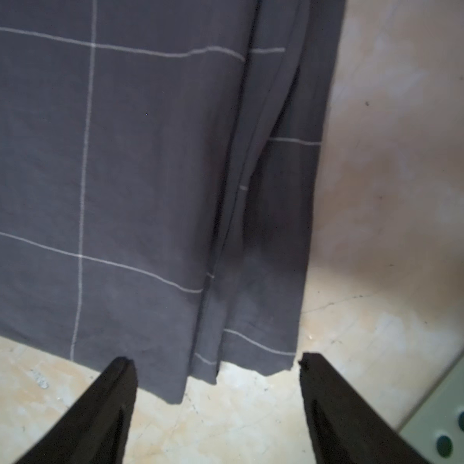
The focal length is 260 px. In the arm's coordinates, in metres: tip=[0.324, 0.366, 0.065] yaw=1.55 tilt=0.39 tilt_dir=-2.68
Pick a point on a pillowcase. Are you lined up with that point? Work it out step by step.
Pillowcase: at (82, 161)
Spot straight below the gripper: (228, 321)
Offset right in the image ≈ -0.071 m
Offset up in the image ≈ 0.077 m
Image right, in the arm's axes = (cos(yaw), sin(yaw)) = (cos(1.55), sin(1.55)) = (0.021, 1.000)
Image up, in the arm's axes = (-sin(yaw), cos(yaw)) = (-1.000, 0.021)
Move = offset right * image right + offset up * image up = -0.071 * (0.021, 1.000) + 0.077 * (-1.000, 0.021) = (-0.078, -0.069) m
New position = tip + move = (0.324, 0.366) + (-0.078, -0.069) = (0.246, 0.297) m
Length of the move = sqrt((-0.078)^2 + (-0.069)^2) = 0.104 m
Lined up (within 0.02 m)? 0.104 >= 0.02, so no
